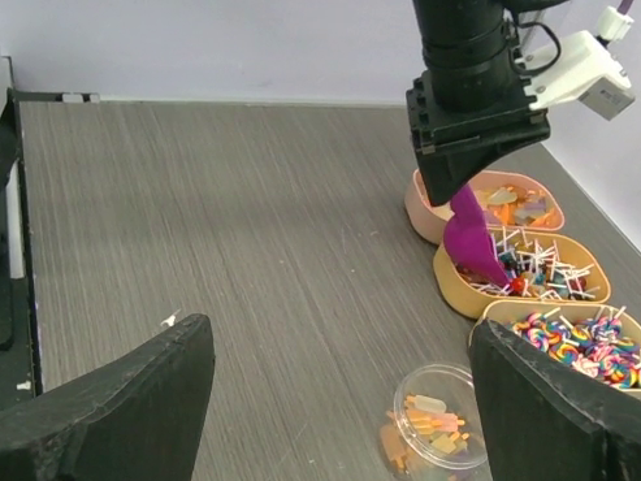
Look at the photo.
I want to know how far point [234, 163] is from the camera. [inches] Looks like 25.6 in.
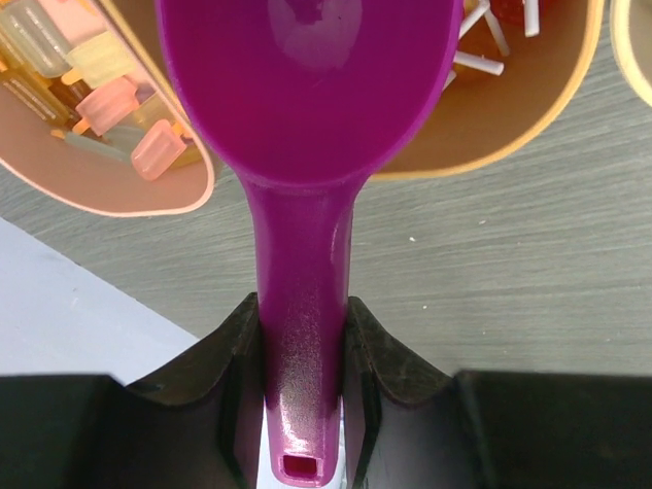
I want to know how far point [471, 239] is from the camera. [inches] Looks like 8.5 in.
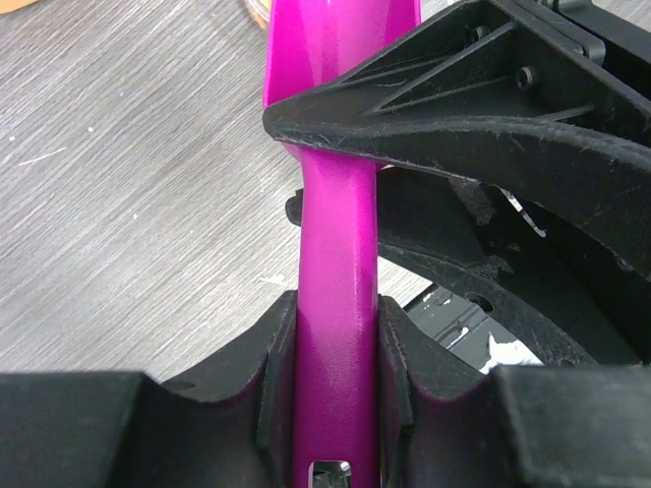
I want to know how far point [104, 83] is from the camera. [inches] Looks like 13.3 in.
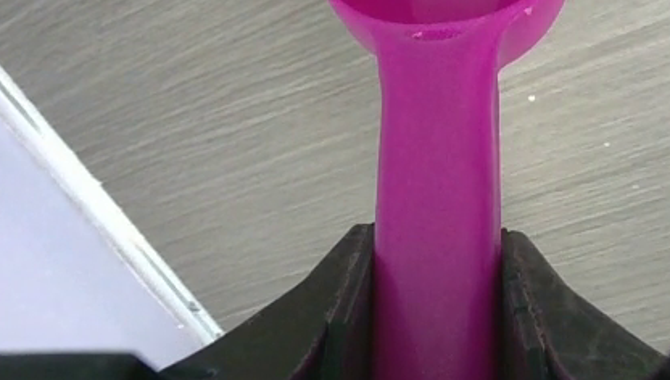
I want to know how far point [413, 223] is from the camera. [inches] Looks like 4.6 in.
